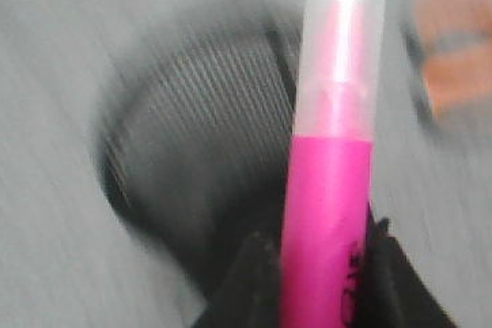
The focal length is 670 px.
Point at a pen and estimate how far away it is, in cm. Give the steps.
Location: (339, 67)
Edge pixels: (287, 195), (367, 201)
Apparent size = sqrt((367 - 287)^2 + (201 - 195)^2) = 80 px
True size ≈ 1.3 cm
Distance = focal length * true size / apparent size = 670 * 1.3 / 80 = 10.9 cm
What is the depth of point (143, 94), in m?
0.246
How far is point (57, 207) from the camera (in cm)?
33.5
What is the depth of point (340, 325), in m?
0.102
